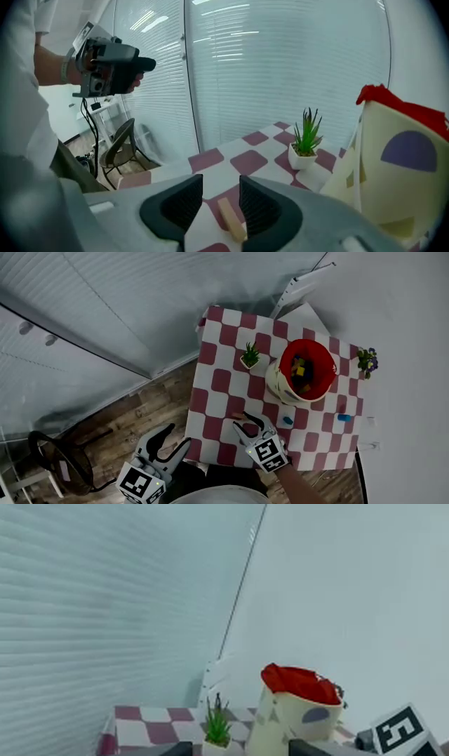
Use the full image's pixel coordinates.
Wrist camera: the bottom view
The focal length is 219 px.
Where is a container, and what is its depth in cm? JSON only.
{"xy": [297, 710], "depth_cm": 38.9}
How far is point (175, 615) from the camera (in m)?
0.667
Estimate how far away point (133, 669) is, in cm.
55.8
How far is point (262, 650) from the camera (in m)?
1.028
